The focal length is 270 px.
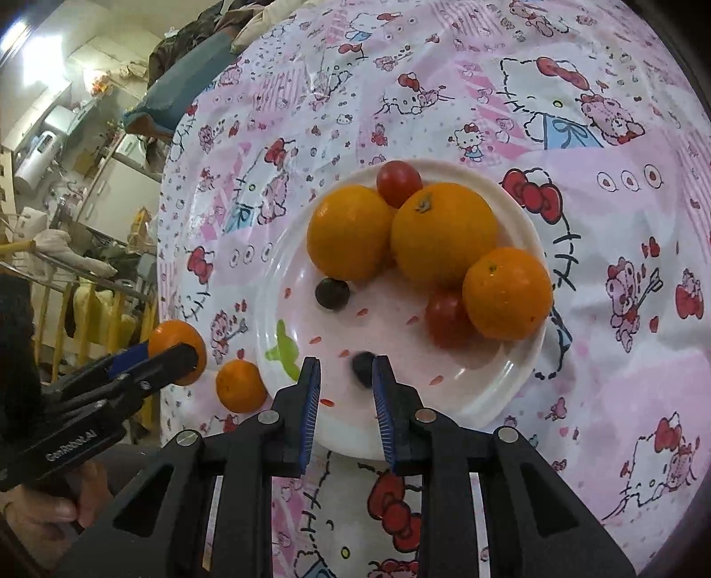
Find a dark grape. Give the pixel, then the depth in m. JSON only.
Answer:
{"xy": [362, 367], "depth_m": 0.166}

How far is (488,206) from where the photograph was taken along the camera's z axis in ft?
0.421

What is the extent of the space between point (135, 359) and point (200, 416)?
0.362ft

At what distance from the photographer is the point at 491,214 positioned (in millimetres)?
125

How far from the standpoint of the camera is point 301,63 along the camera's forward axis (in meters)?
0.334

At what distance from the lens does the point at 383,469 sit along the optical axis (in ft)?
0.465

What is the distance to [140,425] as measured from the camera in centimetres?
106.4

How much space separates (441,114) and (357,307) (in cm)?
17.7

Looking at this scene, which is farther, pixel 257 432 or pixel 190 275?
pixel 190 275

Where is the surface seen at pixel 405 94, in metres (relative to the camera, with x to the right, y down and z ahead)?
(0.057, -0.191, 0.203)

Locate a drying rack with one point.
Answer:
(66, 289)

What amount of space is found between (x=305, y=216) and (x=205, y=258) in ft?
0.486

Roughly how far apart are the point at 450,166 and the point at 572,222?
8.6 cm

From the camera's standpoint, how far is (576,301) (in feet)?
0.349

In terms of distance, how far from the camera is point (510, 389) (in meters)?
0.104

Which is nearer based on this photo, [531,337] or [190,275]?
[531,337]

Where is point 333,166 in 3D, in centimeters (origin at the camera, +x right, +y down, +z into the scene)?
(-1.0, -11.5, 22.5)

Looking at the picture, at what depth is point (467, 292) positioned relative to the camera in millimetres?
114

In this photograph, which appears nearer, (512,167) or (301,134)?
(512,167)

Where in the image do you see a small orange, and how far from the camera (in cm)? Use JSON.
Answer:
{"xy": [240, 385], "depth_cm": 19.1}
